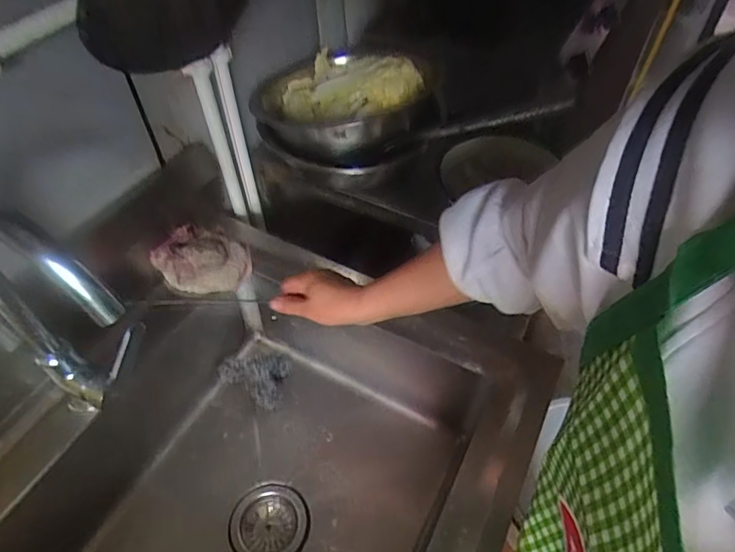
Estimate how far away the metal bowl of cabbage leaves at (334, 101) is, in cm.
77.6
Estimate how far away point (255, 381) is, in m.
0.81
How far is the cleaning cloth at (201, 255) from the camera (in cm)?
73.3
